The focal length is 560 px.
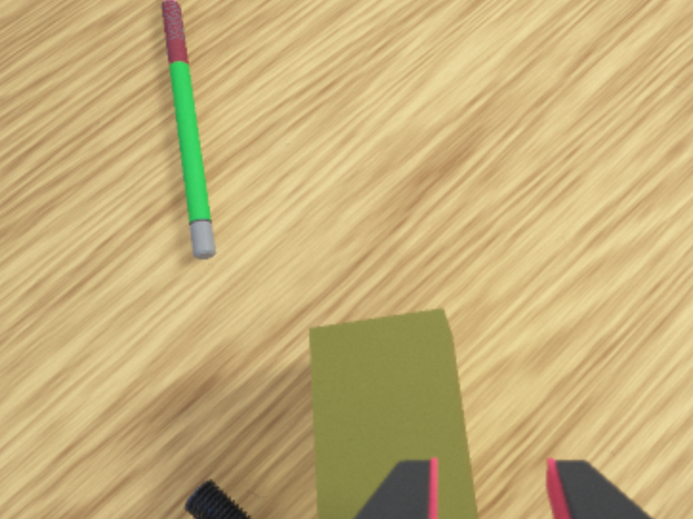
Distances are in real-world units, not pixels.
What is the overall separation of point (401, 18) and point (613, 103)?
110 mm

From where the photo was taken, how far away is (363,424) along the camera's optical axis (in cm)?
16.1

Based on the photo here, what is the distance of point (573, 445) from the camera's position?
19.5cm

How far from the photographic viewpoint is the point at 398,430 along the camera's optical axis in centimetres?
15.8

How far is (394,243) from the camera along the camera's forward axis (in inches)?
9.12

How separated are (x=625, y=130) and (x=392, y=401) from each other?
0.509 ft

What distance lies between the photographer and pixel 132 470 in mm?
231

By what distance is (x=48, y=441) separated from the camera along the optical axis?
24.2cm

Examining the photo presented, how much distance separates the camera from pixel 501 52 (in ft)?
0.805

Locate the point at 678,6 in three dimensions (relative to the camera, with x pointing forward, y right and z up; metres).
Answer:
(0.231, 0.156, 0.119)

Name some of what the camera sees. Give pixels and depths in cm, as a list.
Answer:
- pen (188, 130): 25.9 cm
- block (388, 420): 15.9 cm

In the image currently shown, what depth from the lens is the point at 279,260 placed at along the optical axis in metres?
0.241

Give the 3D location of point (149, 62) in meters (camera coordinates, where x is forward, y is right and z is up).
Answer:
(0.286, -0.094, 0.098)

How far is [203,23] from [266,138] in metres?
0.077
